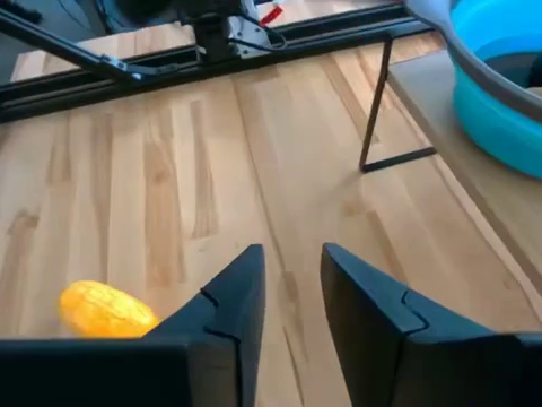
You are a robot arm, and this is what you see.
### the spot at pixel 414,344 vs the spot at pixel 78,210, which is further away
the spot at pixel 78,210

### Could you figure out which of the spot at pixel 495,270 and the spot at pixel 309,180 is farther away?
the spot at pixel 309,180

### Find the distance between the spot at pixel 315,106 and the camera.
~52.2 cm

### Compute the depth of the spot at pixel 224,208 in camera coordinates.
~43.6 cm

